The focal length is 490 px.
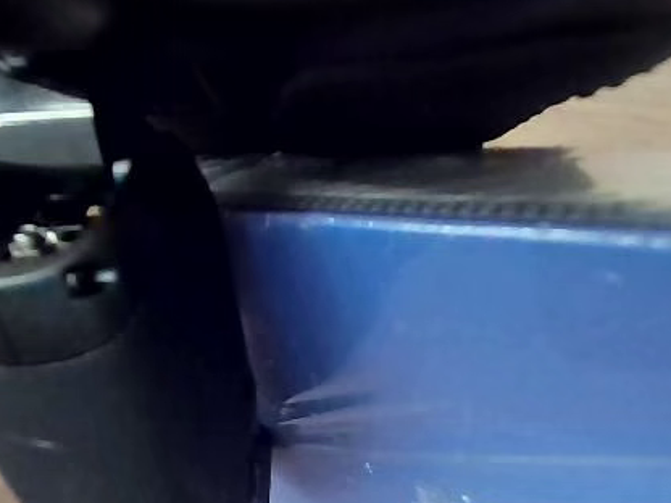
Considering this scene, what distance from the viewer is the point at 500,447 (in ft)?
0.233

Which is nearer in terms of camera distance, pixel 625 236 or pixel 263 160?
pixel 625 236

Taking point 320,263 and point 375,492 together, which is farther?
point 375,492

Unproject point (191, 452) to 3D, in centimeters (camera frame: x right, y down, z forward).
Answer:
(-2.0, 2.8, 6.6)

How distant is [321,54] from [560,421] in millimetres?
55

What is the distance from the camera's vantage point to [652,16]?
54 mm

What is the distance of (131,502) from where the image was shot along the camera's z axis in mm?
65

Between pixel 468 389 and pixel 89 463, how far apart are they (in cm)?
5.3

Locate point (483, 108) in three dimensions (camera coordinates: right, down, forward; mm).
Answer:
(19, -18, 65)

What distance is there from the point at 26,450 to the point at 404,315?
0.176ft

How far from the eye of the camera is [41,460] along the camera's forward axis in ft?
0.200

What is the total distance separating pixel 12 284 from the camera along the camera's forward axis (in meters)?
0.049

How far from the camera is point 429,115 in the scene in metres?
0.065

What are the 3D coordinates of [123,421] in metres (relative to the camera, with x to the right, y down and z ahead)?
(-0.027, 0.022, 0.059)

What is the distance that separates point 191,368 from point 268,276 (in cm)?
1.8

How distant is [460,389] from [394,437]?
1.8 cm

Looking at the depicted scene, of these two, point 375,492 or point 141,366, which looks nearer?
point 141,366

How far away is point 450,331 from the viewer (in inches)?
2.54

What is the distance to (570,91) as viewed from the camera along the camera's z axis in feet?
0.208

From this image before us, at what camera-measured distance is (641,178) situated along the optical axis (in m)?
0.057

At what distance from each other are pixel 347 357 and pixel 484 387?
2.0 cm
